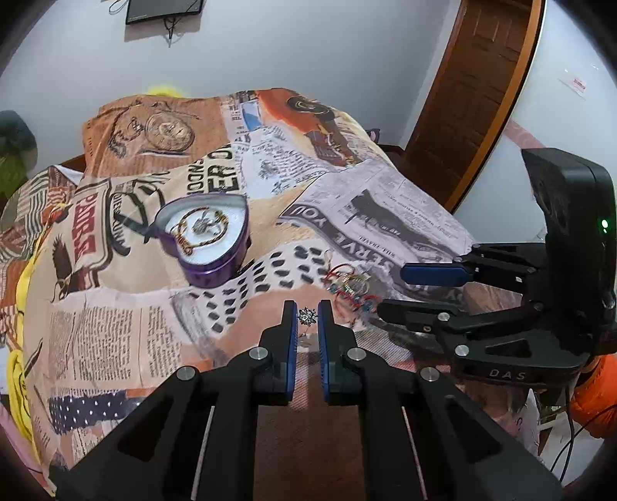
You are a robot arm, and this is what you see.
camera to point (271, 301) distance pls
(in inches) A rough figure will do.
approximately 7 in
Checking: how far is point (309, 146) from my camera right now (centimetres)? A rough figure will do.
approximately 46 cm
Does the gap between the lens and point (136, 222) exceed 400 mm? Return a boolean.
false
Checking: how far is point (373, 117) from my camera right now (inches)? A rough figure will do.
approximately 68 in
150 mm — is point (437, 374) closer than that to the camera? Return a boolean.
true
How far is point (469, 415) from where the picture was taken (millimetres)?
approximately 43 mm
